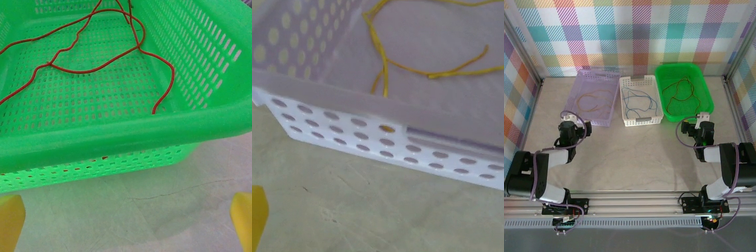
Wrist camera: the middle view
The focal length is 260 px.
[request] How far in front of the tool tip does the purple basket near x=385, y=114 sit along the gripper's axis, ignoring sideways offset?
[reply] Around 0.8 inches.
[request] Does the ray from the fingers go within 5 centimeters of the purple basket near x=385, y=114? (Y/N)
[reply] Y.
